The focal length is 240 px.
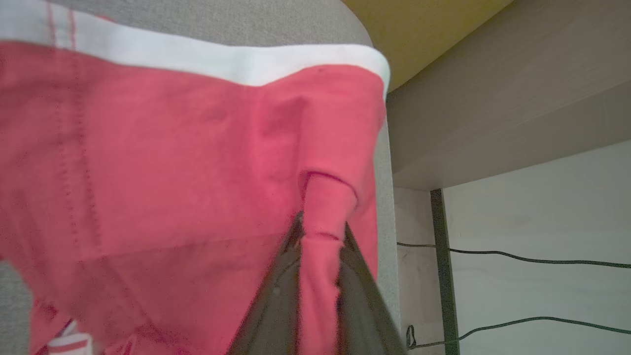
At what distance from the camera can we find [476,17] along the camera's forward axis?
35.6 centimetres

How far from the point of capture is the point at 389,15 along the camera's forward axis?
1.179 feet

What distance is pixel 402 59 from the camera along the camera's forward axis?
1.442 ft

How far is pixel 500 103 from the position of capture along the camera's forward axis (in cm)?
38.9

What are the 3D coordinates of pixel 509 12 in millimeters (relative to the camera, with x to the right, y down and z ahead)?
(296, -283, 352)

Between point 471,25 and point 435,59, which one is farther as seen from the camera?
point 435,59

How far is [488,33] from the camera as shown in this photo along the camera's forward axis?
1.262 feet

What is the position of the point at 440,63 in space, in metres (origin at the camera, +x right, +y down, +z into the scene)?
(0.237, -0.252, 0.452)

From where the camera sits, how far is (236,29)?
0.670 feet

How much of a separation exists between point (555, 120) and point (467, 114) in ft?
0.42

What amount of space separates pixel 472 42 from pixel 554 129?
193mm

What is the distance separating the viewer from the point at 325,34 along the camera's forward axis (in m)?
0.27

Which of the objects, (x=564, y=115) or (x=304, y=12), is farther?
(x=564, y=115)

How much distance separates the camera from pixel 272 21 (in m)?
0.23

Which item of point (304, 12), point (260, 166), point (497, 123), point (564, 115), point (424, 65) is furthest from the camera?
point (424, 65)

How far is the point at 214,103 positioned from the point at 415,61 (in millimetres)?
429

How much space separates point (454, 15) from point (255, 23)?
1.046 feet
